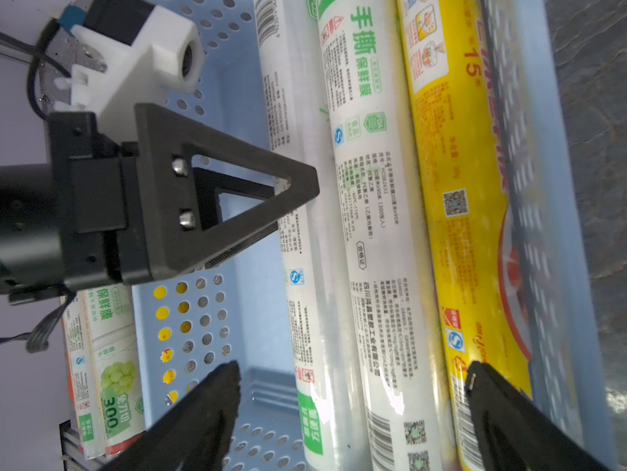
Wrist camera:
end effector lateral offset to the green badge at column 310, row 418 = 2.3 centimeters left
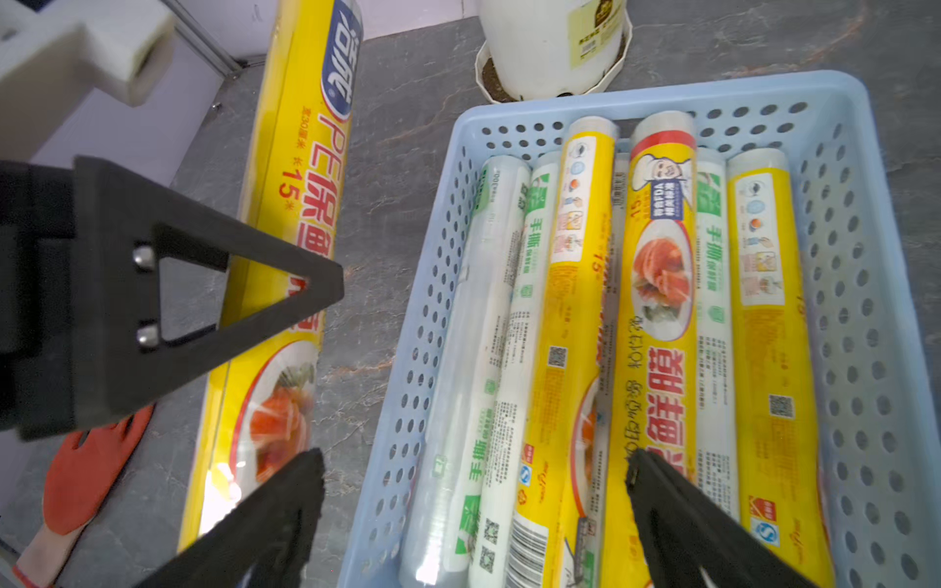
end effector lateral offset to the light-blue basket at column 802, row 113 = 20.8 centimeters right
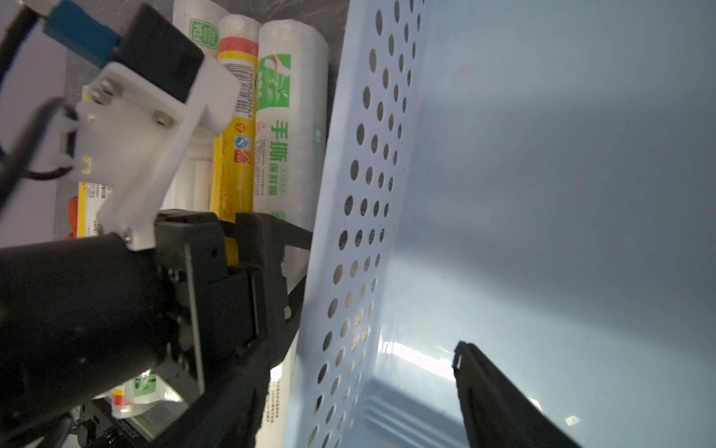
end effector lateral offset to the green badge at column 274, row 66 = 5.7 centimeters left
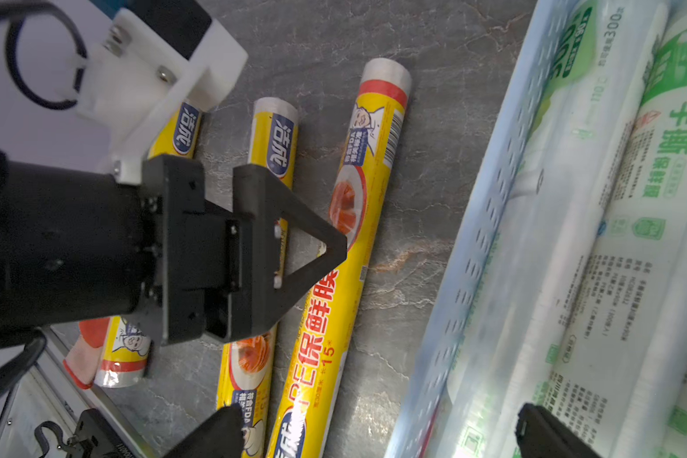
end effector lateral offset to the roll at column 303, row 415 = 5.1 centimeters left
